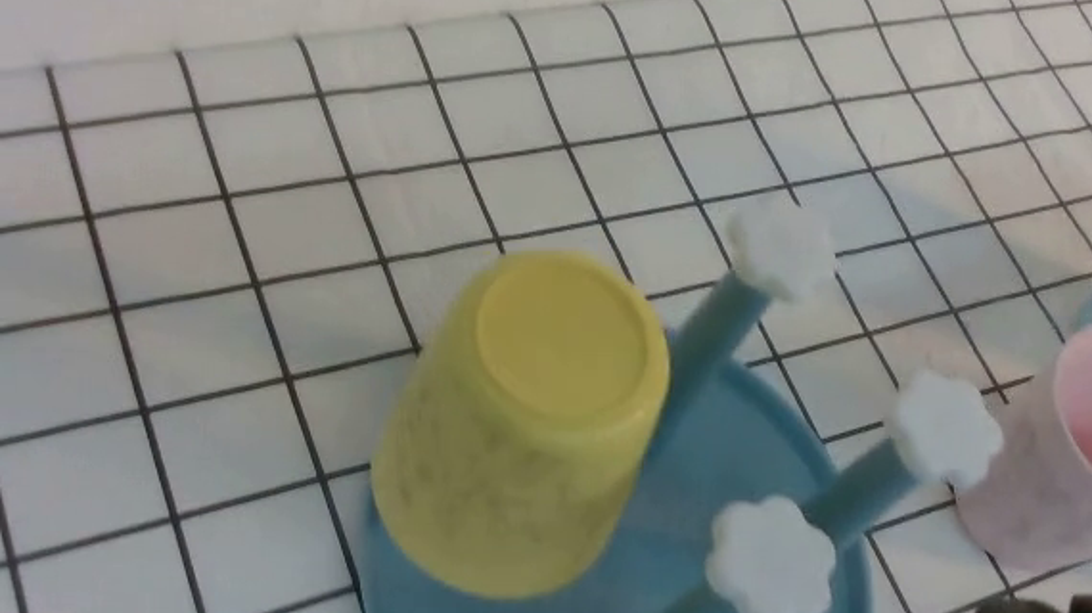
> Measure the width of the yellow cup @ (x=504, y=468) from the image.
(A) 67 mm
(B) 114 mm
A
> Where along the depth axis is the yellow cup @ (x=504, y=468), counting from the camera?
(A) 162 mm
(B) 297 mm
B
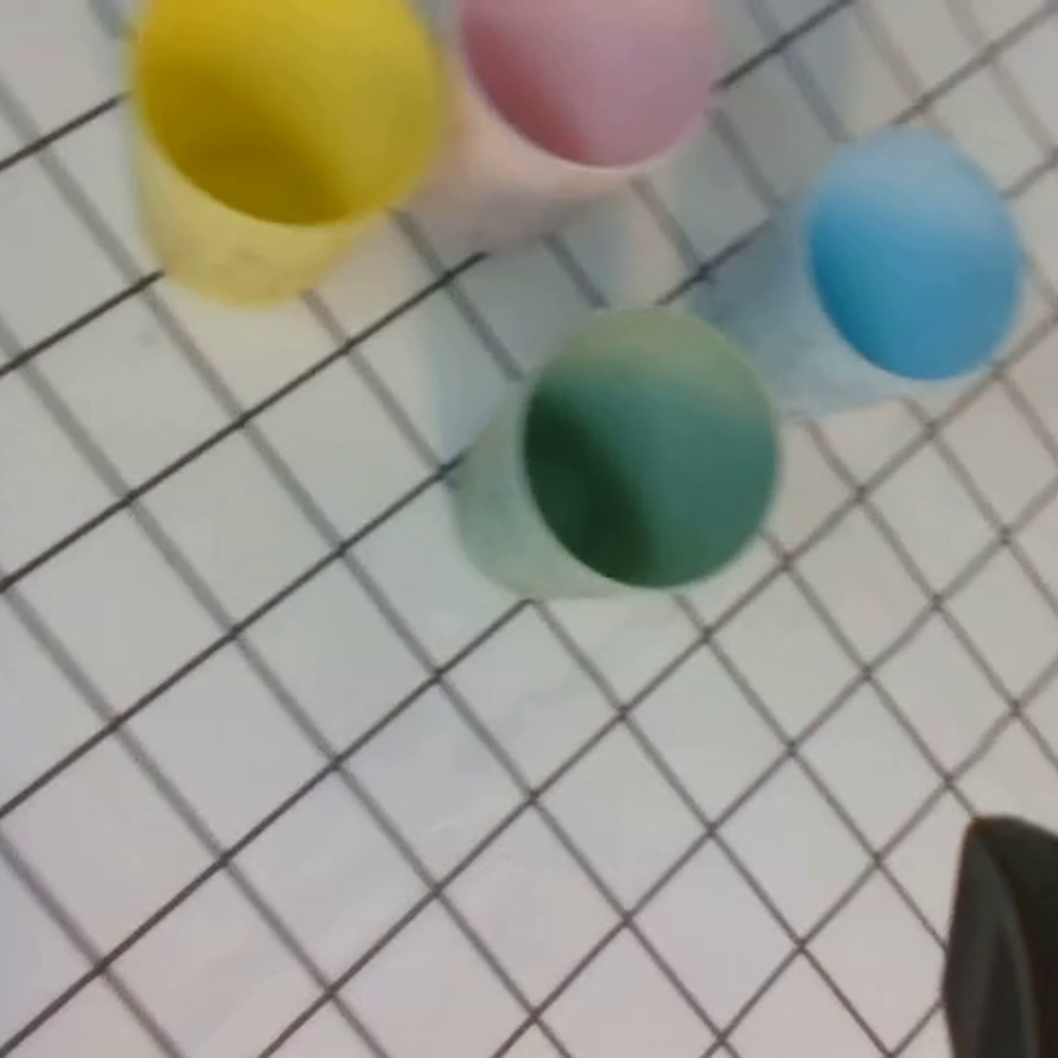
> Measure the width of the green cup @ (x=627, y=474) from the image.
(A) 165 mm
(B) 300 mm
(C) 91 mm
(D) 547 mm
C
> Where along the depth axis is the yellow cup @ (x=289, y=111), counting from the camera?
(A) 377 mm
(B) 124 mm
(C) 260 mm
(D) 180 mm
A
